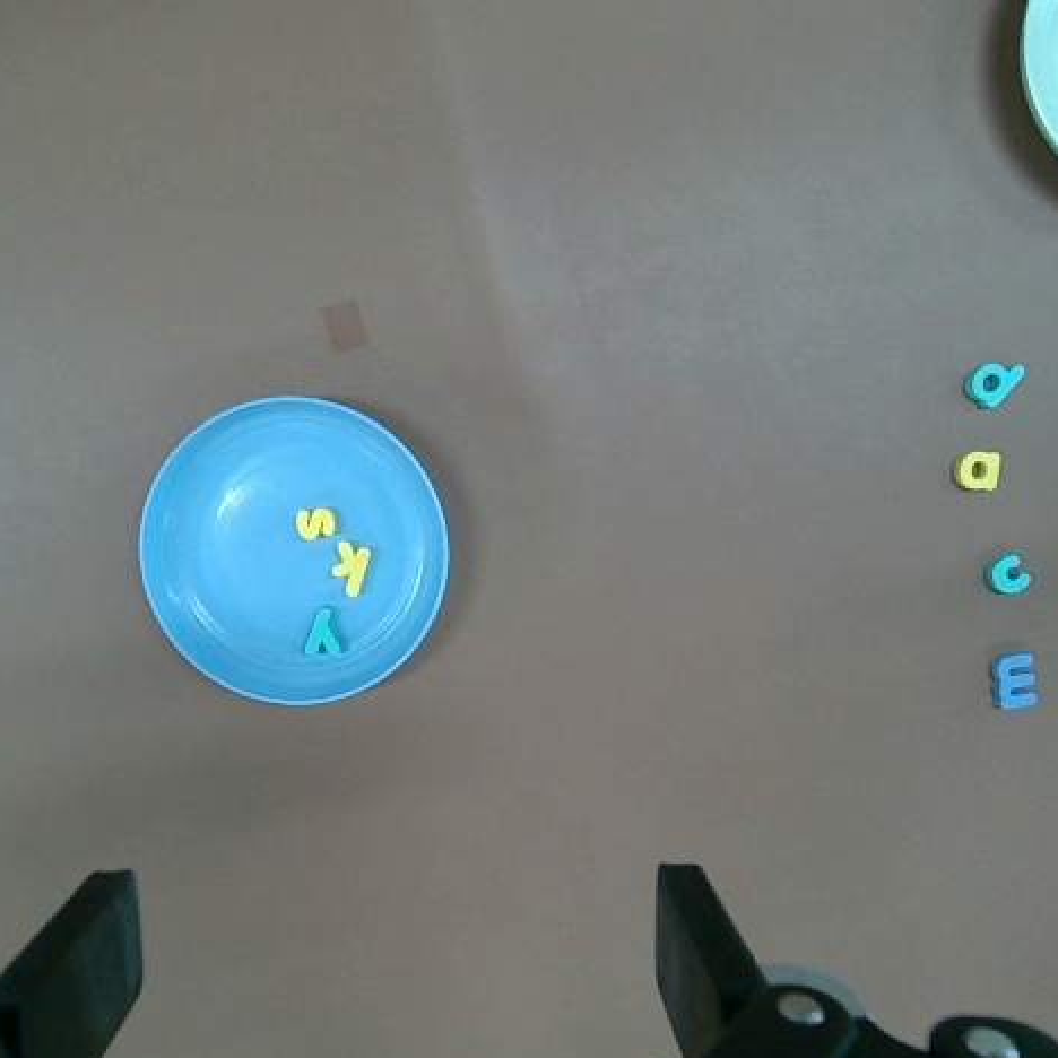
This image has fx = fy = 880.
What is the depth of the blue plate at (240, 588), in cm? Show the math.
Physical size ≈ 19.7 cm
Opposite edges: (141, 551), (448, 551)
Size in pixels = 448 - 141 = 307 px
Distance = focal length * physical size / size in pixels = 880 * 19.7 / 307 = 56.5 cm
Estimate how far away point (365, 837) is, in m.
0.608
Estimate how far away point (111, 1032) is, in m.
0.136
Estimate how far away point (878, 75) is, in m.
0.537
